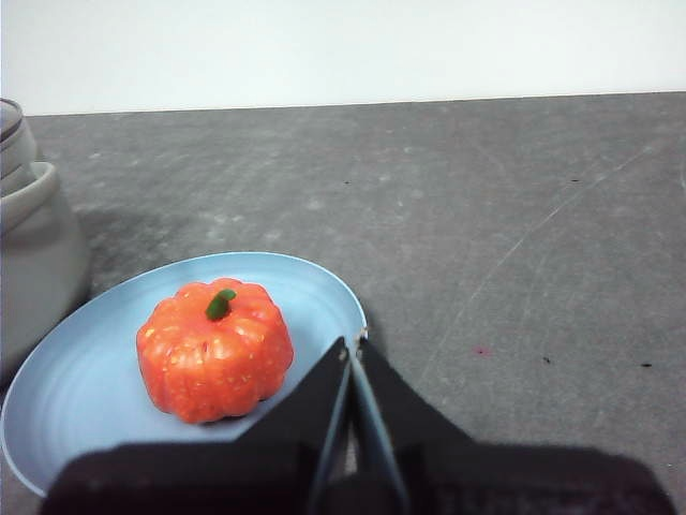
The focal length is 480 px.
(1) Which is horizontally closer to the left edge of the image, the orange pumpkin or the lid?
a. the orange pumpkin b. the lid
Solution: b
(2) Does moving the lid a short way to the right in the image take it farther from the orange pumpkin?
a. yes b. no
Solution: b
(3) Of the two sideways gaps around the plate located at [77, 399], is the gap to the left border the smaller one?
a. yes b. no
Solution: a
(4) Turn the image upside down: which of the lid or the orange pumpkin would now appear lower?
a. the orange pumpkin b. the lid
Solution: b
(5) Does a band rising from the image's bottom edge touch the lid before it touches the orange pumpkin?
a. no b. yes
Solution: a
